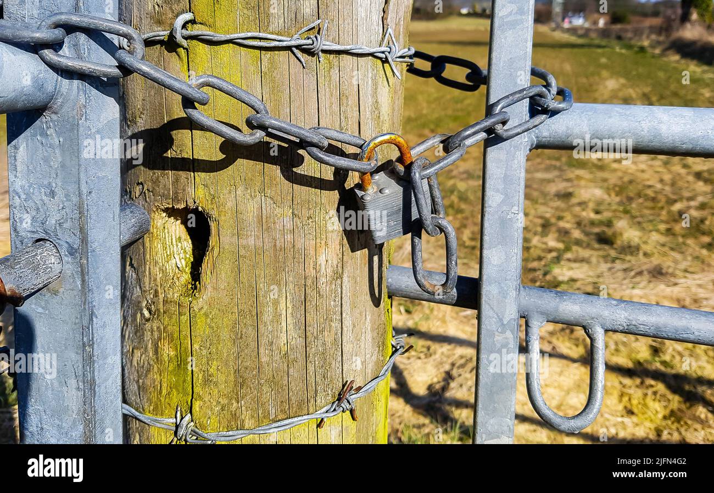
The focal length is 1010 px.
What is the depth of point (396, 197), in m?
0.72
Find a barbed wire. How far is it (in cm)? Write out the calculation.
Position in the image: (323, 414)
Edge pixels: (126, 414), (411, 347)
Apparent size = √((411 − 126)² + (414 − 347)²) = 293 px
Physical size ≈ 21.9 cm
Depth = focal length × physical size / apparent size = 1010 × 21.9 / 293 = 75.5 cm
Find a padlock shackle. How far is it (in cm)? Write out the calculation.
Position in the image: (377, 143)
Edge pixels: (360, 173), (402, 137)
Apparent size = √((402 − 360)² + (173 − 137)²) = 55 px
Physical size ≈ 3.9 cm
Depth = focal length × physical size / apparent size = 1010 × 3.9 / 55 = 71.6 cm
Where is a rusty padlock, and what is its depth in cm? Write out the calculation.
Position in the image: (388, 192)
Edge pixels: (383, 133), (389, 239)
Apparent size = √((389 − 383)² + (239 − 133)²) = 106 px
Physical size ≈ 7.6 cm
Depth = focal length × physical size / apparent size = 1010 × 7.6 / 106 = 72.4 cm
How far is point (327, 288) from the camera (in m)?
0.75
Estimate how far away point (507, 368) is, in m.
0.75
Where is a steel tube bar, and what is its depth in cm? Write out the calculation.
Position in the image: (133, 223)
Edge pixels: (128, 243), (135, 204)
Apparent size = √((135 − 128)² + (243 − 204)²) = 40 px
Physical size ≈ 2.8 cm
Depth = focal length × physical size / apparent size = 1010 × 2.8 / 40 = 70.7 cm
